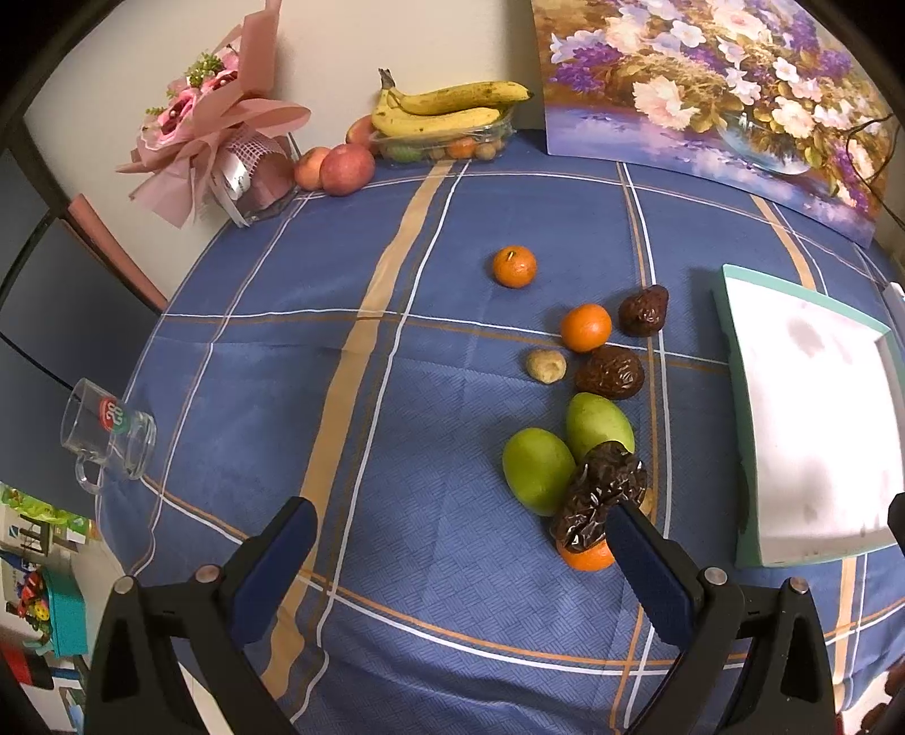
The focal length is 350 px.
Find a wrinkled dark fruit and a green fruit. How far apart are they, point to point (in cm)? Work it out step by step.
Wrinkled dark fruit: pixel (611, 473), depth ≈ 14.2 cm
Green fruit: pixel (538, 465), depth ≈ 17.6 cm
Difference in the image plane ≈ 2.6 cm
Depth difference = 17.6 − 14.2 = 3.4 cm
Straight-line distance = √(difference in the image plane² + depth difference²) = √(2.6² + 3.4²) = 4.3 cm
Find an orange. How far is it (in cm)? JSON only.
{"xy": [586, 328], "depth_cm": 21.1}
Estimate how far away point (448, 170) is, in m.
0.371
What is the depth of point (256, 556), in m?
0.070
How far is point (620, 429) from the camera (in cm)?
17.4
